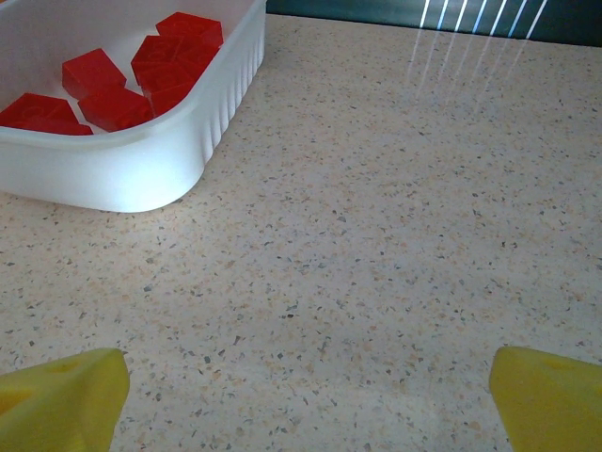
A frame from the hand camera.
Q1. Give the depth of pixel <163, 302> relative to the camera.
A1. ~18.4 cm

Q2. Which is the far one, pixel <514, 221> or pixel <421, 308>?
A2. Pixel <514, 221>

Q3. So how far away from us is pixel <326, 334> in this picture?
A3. ~17.6 cm

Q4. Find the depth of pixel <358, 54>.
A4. ~34.9 cm

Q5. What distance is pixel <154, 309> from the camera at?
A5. ~18.2 cm

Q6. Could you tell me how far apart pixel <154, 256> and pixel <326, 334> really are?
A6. ~10.2 cm

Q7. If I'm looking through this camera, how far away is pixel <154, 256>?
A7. ~20.1 cm

